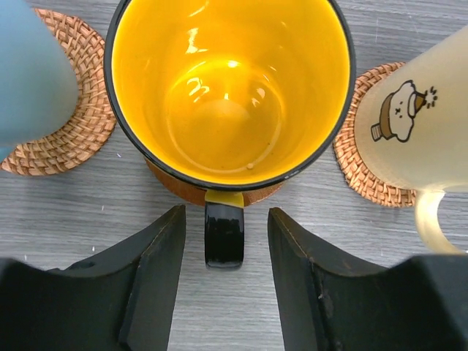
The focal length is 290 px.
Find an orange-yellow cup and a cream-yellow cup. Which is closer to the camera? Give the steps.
Orange-yellow cup: at (230, 88), depth ~ 16.5 cm
Cream-yellow cup: at (416, 124), depth ~ 13.4 cm
Comparison: 13.4 < 16.5
Closer to the camera: cream-yellow cup
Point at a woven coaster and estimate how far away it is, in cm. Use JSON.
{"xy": [361, 175], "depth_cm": 19.1}
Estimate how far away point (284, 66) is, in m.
0.14
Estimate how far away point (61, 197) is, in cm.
18.4
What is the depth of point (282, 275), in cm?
10.8
